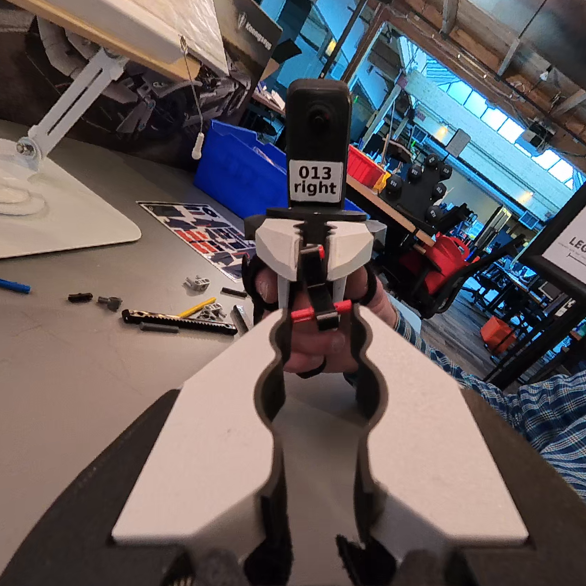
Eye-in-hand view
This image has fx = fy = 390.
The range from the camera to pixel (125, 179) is 55.3 centimetres.
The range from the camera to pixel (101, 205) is 44.6 centimetres.
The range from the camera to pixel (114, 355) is 27.7 centimetres.
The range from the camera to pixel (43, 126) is 41.1 centimetres.
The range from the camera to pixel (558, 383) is 36.7 centimetres.
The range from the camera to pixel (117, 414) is 23.6 centimetres.
